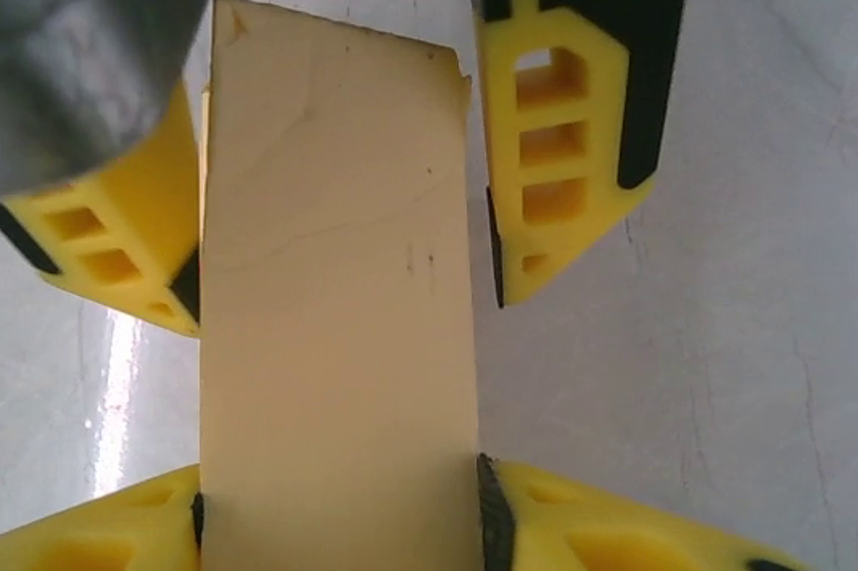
For the TCP to aim directly at the box at (335, 324), the required in-plane correction is 2 mm left and 26 mm up.
For the fingertips to be even with the box at (335, 324), the arm must advance 7 mm.
